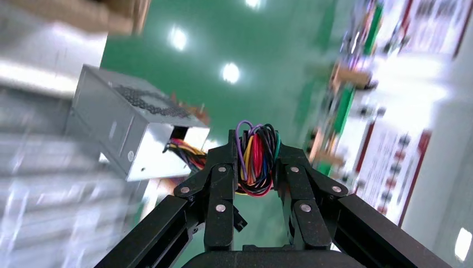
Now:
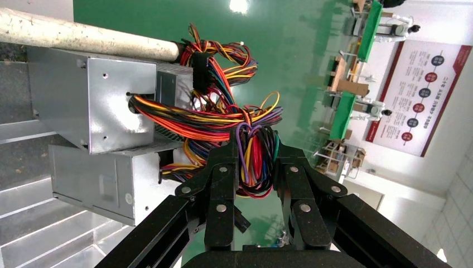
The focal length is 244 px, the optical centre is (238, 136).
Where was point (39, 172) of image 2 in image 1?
[55, 174]
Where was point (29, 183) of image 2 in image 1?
[47, 180]
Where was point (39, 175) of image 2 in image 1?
[55, 176]
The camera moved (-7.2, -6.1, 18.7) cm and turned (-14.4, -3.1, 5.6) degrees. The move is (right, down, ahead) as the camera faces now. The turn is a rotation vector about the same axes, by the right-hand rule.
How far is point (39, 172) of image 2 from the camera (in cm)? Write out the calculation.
In image 1: (55, 174)
Lens distortion: small
Corrected for the turn = (55, 174) rotated by (14.4, 3.1, -5.6) degrees = (79, 128)
Disparity in y = 128 - 172 = -44 px
Pixels from centre = 128 - 136 = -8 px
Depth = (focal length · move down - pixels from centre · move ahead) / disparity = (244 · (-6.1) - (-8) · 18.7) / (-44) = (-1488.4 - (-149.6)) / (-44) = -1338.8 / (-44) = 30.4 cm
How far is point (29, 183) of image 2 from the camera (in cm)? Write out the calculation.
In image 1: (47, 180)
Lens distortion: small
Corrected for the turn = (47, 180) rotated by (14.4, 3.1, -5.6) degrees = (73, 134)
Disparity in y = 134 - 183 = -49 px
Pixels from centre = 134 - 136 = -2 px
Depth = (focal length · move down - pixels from centre · move ahead) / disparity = (244 · (-6.1) - (-2) · 18.7) / (-49) = (-1488.4 - (-37.4)) / (-49) = -1451 / (-49) = 29.6 cm
